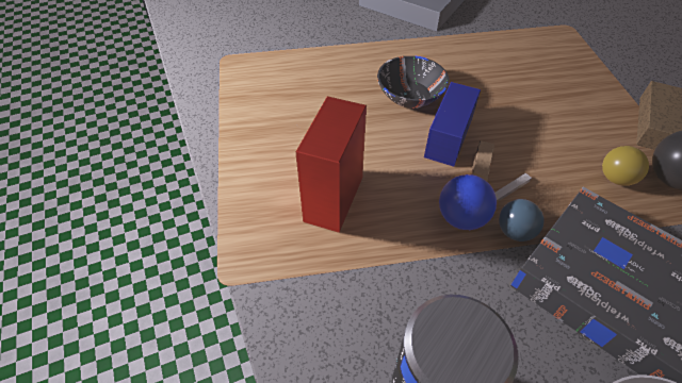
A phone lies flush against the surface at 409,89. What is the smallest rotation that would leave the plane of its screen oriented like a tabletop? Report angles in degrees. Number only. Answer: 0
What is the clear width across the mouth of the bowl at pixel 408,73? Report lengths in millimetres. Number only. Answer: 86
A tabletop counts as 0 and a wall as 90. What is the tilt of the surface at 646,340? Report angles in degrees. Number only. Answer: 1
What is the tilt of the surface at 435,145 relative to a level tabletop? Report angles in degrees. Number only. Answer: 90
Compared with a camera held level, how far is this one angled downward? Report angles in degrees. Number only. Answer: 51
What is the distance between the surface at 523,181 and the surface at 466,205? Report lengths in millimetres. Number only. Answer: 114
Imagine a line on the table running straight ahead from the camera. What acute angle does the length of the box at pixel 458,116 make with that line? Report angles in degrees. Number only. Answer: 23
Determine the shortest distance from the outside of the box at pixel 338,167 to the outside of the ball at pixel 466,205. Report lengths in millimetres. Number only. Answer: 89
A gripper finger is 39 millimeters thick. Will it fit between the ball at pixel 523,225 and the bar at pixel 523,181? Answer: no
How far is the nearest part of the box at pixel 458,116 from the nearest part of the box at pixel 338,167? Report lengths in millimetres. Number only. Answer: 80
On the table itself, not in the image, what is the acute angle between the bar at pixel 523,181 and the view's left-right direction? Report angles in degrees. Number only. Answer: 35
